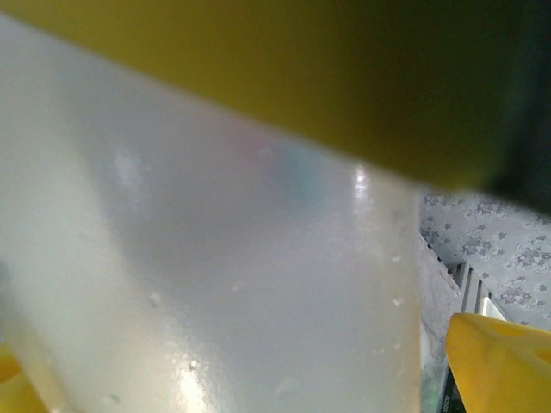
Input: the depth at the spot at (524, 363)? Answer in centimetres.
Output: approx. 6.3 cm
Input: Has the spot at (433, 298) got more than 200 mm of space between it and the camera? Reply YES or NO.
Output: YES
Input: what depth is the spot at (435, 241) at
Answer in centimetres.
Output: approx. 64.7 cm
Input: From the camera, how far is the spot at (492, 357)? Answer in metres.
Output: approx. 0.072 m
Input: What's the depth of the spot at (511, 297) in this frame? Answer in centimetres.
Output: approx. 61.1 cm
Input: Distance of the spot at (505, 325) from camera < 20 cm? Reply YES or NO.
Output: YES
